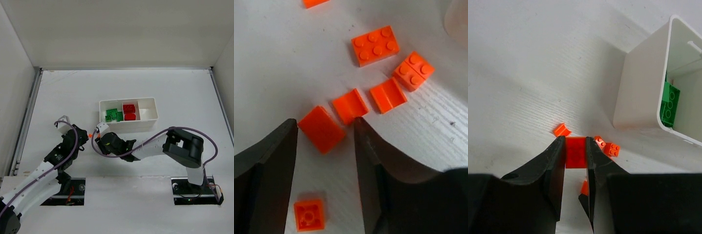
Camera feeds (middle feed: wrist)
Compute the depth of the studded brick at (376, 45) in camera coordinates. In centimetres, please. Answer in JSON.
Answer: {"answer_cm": 15}
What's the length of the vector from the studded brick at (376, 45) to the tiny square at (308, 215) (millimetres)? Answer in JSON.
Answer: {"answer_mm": 104}
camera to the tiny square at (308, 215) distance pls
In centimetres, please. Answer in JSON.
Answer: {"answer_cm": 15}
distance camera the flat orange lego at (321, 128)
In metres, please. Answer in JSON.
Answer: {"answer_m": 0.15}
